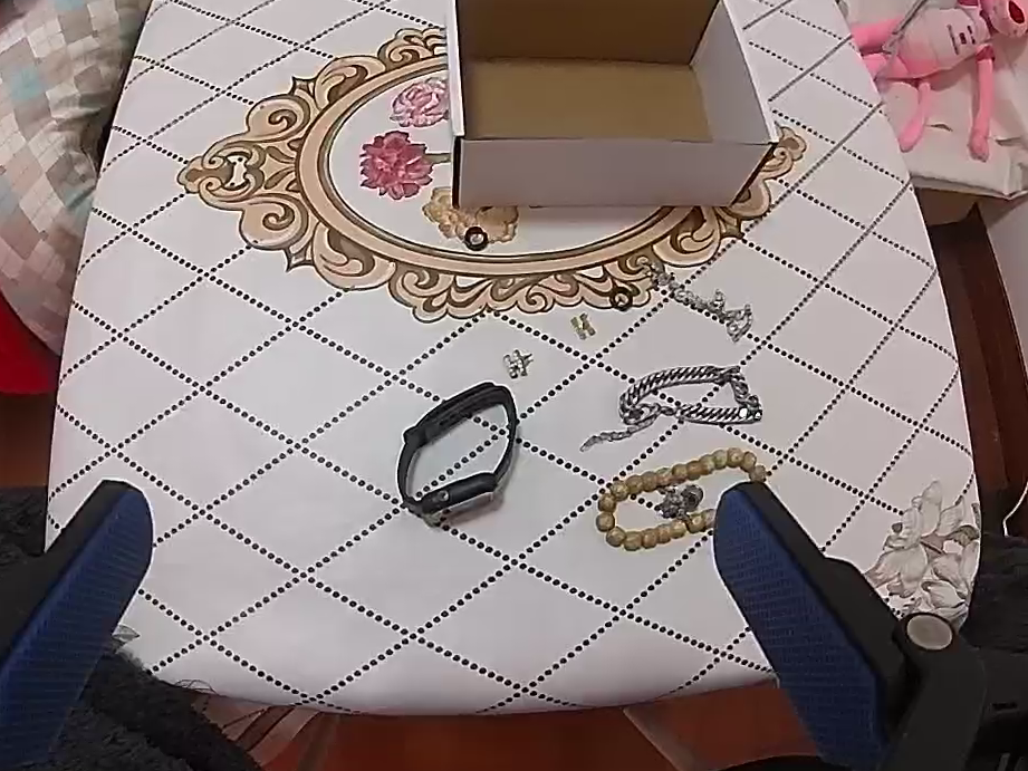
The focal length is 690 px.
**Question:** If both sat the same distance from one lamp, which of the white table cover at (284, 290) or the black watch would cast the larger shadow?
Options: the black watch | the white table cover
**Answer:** the white table cover

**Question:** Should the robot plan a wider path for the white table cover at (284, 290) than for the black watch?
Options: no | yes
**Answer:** yes

